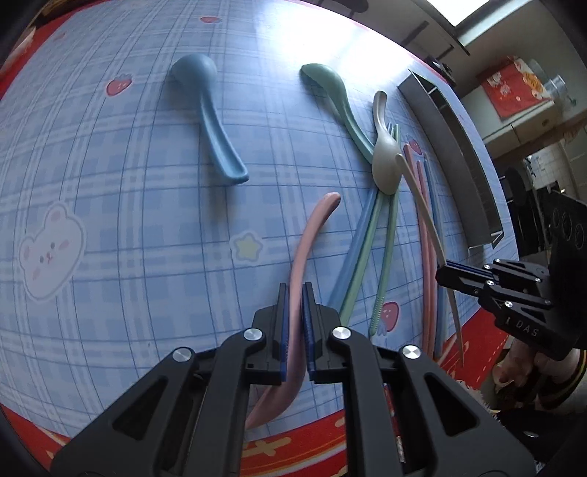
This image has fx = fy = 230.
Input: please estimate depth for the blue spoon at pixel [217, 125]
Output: 13.4 centimeters
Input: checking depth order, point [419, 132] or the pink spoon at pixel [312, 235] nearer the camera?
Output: The pink spoon at pixel [312, 235]
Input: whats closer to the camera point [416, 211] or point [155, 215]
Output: Point [155, 215]
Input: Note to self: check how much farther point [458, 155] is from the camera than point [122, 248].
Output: 12.8 centimeters
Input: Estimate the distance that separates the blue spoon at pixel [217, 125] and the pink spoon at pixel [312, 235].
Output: 9.7 centimeters
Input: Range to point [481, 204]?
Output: 21.2 centimeters
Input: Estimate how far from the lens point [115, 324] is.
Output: 8.8 centimeters
